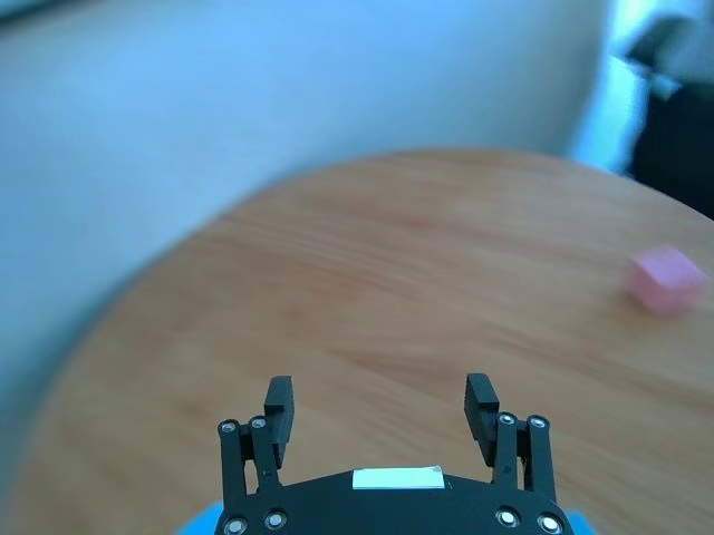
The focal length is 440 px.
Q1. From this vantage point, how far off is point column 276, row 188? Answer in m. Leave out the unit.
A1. 0.533

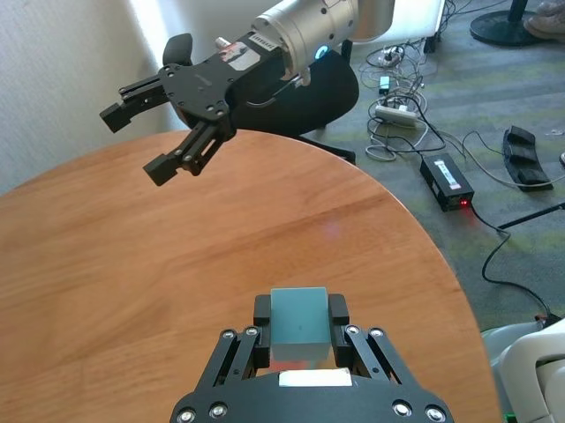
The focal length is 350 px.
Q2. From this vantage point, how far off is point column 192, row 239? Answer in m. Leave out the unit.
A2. 0.353

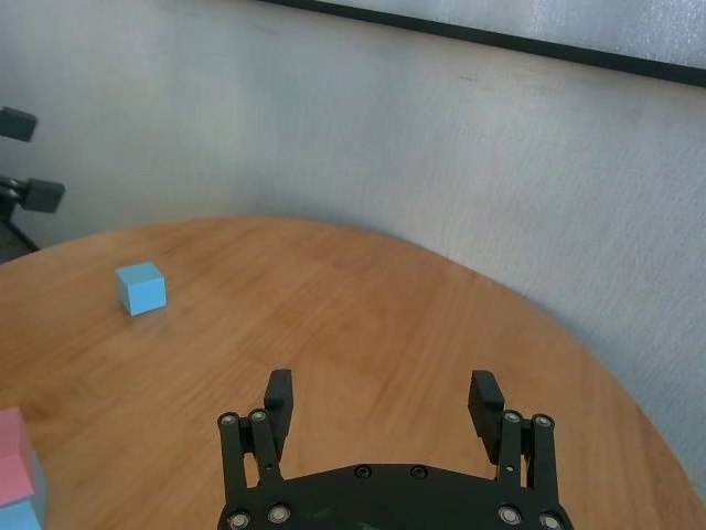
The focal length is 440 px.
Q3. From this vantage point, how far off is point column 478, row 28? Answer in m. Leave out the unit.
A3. 0.413

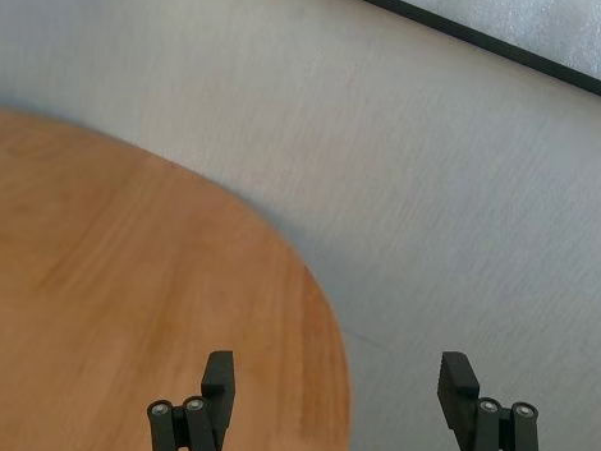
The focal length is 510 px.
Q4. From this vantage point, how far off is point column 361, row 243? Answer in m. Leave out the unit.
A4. 0.573

